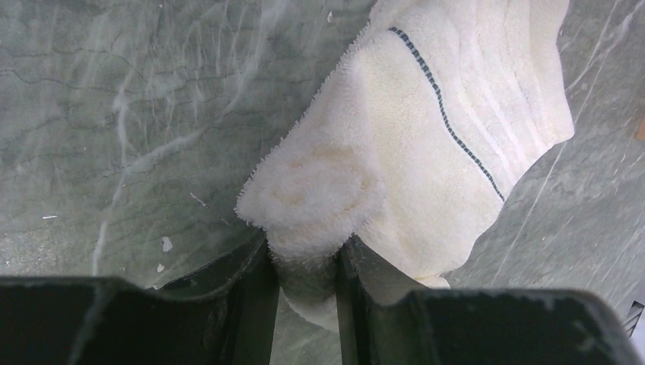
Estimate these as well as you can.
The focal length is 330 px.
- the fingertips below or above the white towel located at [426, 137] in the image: below
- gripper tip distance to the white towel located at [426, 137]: 7 cm
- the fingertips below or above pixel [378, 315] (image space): above
